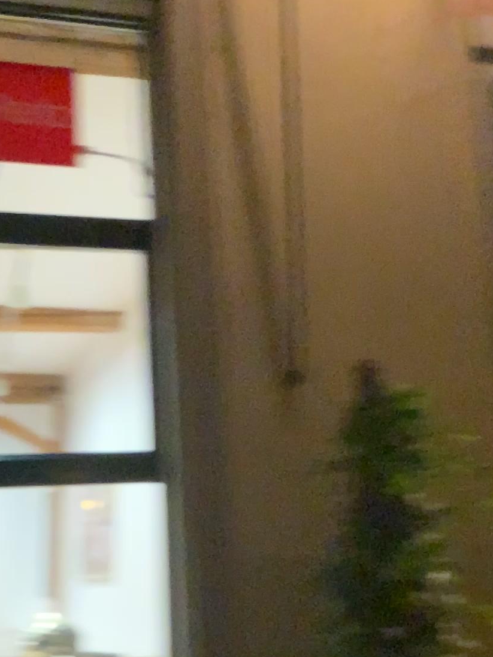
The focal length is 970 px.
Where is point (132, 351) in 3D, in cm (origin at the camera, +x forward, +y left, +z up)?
(327, 38, -8)

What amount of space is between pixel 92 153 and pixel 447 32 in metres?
1.49

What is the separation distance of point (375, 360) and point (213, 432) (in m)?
0.63

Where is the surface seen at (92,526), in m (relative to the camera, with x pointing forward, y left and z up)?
(3.19, 0.51, -0.66)

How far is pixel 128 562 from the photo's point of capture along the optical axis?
3.20m

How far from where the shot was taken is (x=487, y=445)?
3.48m

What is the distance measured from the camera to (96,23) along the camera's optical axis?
11.8ft

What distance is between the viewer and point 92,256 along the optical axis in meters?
3.34

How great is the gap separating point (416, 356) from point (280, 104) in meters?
1.04

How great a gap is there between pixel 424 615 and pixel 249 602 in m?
0.61

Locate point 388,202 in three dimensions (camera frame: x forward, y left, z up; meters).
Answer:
(3.60, -0.53, 0.47)

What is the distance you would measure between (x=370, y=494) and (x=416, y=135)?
1.42m

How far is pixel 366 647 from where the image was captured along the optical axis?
2.81 metres

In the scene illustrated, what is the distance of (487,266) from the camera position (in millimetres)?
3643

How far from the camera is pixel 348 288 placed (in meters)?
3.46

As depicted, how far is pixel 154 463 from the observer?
127 inches

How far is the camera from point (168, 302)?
3361 millimetres
